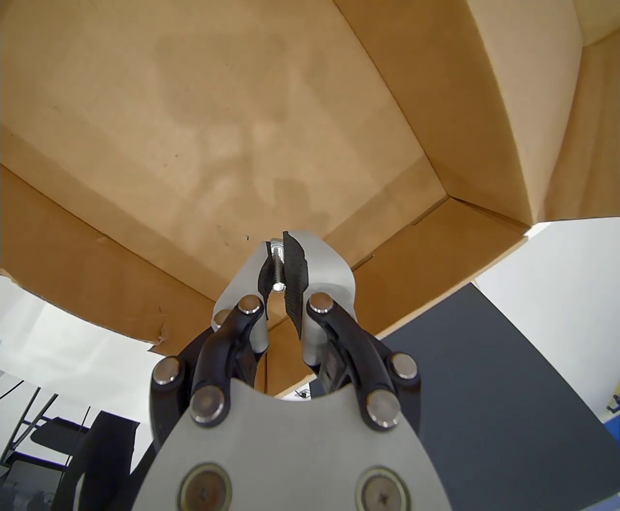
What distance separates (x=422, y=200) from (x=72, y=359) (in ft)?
1.26

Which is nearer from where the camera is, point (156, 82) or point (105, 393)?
point (156, 82)

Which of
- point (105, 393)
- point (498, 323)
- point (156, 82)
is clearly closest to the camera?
point (156, 82)

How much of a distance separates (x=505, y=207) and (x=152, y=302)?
0.23 m

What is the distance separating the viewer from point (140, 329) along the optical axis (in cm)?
14.3

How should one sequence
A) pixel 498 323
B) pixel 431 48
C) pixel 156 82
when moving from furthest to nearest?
pixel 498 323 → pixel 156 82 → pixel 431 48

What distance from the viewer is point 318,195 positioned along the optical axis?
16.5cm

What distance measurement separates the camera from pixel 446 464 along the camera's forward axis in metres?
0.54

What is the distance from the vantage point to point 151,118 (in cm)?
13.1

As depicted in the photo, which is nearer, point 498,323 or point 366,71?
point 366,71

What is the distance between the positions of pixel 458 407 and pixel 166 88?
2.839 feet

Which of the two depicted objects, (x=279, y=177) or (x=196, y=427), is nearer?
(x=196, y=427)

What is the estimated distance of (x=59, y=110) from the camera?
0.404 feet

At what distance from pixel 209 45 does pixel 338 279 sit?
13.6 centimetres

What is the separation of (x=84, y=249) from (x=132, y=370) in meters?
0.19

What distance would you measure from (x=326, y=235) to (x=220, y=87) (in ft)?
0.38

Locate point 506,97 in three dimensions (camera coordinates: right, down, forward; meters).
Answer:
(0.084, -0.061, 0.085)

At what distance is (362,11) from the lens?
100 millimetres

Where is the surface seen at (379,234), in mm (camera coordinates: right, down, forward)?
(66, -11, 188)

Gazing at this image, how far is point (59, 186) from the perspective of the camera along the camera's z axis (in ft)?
0.47

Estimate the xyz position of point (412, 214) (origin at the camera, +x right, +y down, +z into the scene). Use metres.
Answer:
(0.090, -0.027, 0.181)

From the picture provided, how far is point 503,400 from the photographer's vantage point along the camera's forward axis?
1.765ft

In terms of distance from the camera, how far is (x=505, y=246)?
0.416 feet
